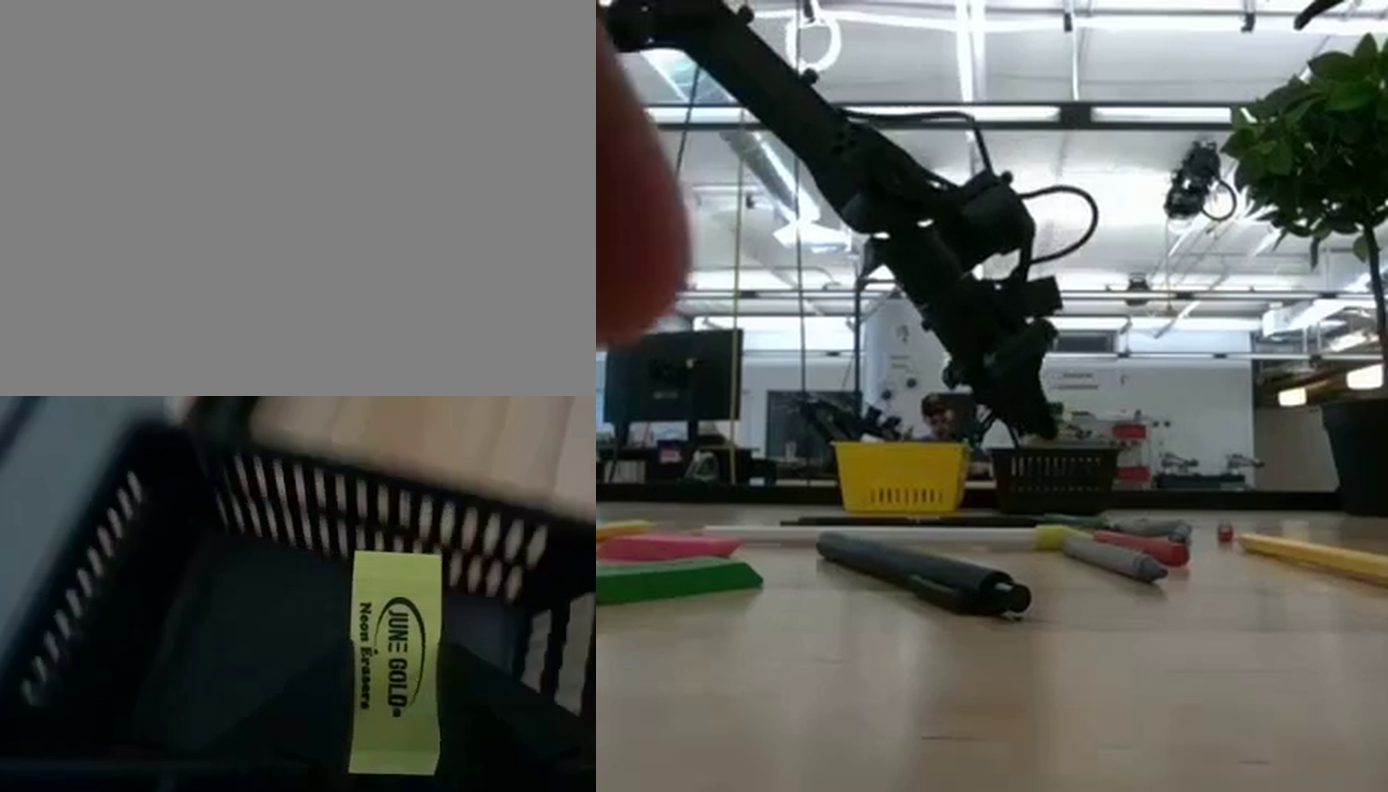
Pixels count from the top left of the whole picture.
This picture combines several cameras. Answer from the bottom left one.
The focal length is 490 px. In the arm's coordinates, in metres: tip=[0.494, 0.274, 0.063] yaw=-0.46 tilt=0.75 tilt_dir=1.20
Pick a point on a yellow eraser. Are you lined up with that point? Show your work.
Yellow eraser: pixel (397, 662)
Spot straight below the gripper: (403, 668)
Gap right in the image ≈ -0.002 m
Gap up in the image ≈ -0.001 m
Image right, in the arm's axes = (cos(yaw), sin(yaw)) = (cos(-0.46), sin(-0.46)) = (0.896, -0.444)
Image up, in the arm's axes = (-sin(yaw), cos(yaw)) = (0.444, 0.896)
Move = gap right · image right + gap up · image up = -0.002 · (0.896, -0.444) + (-0.001) · (0.444, 0.896) = (-0.002, 0.000) m
Target = tip + move = (0.494, 0.274) + (-0.002, 0.000) = (0.492, 0.274) m
Length of the move = √((-0.002)² + 0.000²) = 0.002 m
Lined up (within 0.02 m)? 0.002 < 0.02, so yes
